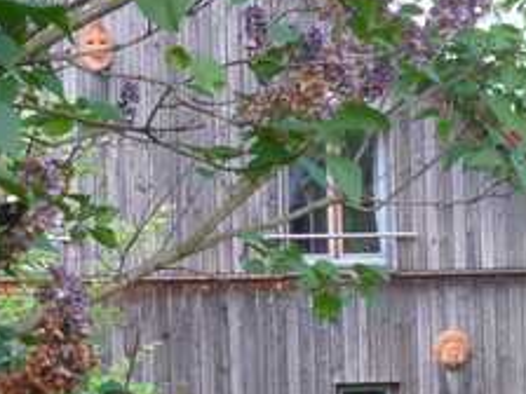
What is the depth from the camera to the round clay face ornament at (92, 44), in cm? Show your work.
Edge pixels: (96, 21), (96, 73)
Real size across the view ≈ 31.0 cm
Size in pixels = 73 - 21 = 52 px
Focal length ≈ 1690 px
Depth = focal length · real size / size in pixels = 1690 · 31.0 / 52 = 1007.5 cm
